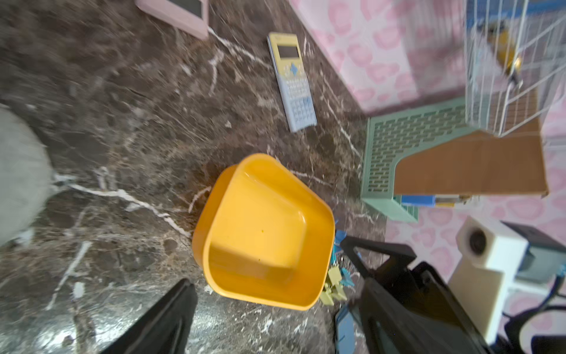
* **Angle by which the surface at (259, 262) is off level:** 1 degree
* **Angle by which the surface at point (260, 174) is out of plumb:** 11 degrees
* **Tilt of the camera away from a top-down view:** 46 degrees
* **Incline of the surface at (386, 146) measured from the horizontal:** 86 degrees
